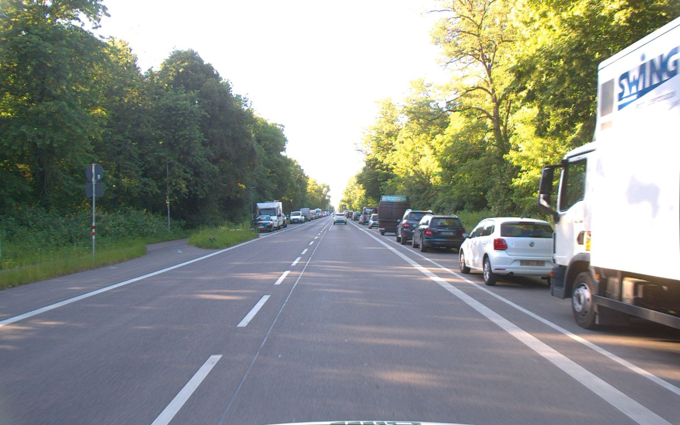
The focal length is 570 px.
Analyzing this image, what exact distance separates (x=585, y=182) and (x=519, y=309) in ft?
7.44

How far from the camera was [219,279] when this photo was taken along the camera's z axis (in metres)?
13.5

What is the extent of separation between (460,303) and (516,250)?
3064 millimetres

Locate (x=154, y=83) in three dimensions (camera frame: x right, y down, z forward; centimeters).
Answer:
(-1405, -881, 4207)

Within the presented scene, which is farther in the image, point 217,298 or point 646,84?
point 217,298

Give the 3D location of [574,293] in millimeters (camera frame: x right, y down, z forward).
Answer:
(3380, 1185, 8447)

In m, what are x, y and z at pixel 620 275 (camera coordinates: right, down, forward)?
(3.63, 0.83, 7.55)

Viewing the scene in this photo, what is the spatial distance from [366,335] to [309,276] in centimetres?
661

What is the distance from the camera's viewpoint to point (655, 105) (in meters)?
6.23

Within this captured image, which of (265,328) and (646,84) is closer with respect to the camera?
(646,84)

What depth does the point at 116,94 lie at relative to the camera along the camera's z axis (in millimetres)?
39058

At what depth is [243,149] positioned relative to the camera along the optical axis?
5019cm

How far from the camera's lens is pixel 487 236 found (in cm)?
1273

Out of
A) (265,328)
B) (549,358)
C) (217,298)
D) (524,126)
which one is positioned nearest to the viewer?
(549,358)

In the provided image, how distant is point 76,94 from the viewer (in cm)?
2876

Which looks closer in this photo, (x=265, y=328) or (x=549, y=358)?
(x=549, y=358)

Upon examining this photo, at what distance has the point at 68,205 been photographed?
34573mm

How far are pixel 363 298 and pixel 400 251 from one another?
12.4 metres

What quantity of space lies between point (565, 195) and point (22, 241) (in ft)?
76.4

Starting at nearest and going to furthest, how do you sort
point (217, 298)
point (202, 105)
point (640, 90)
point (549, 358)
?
1. point (549, 358)
2. point (640, 90)
3. point (217, 298)
4. point (202, 105)

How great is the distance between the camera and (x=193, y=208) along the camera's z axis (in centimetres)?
5077

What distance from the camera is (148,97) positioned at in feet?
121

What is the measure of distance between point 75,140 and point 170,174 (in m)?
14.5
